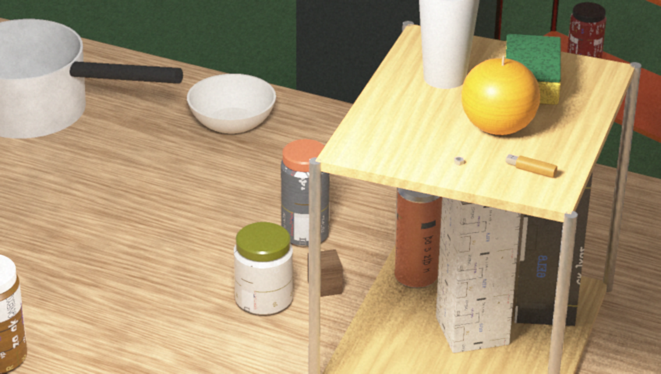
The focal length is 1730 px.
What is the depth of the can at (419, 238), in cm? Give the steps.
Actual span: about 5.2 cm
Opposite edges: (396, 237), (439, 239)
Apparent span = sqrt((439 - 396)^2 + (239 - 237)^2) = 43 px
Depth = focal length * actual span / apparent span = 1730 * 5.2 / 43 = 209.2 cm
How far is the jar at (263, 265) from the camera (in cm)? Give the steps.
Actual span: about 10.9 cm
Opposite edges: (263, 222), (263, 314)
Apparent span = 314 - 222 = 92 px
Depth = focal length * actual span / apparent span = 1730 * 10.9 / 92 = 205.0 cm
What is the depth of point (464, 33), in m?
1.846
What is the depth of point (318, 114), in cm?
243.7
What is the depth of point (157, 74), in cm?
229.9
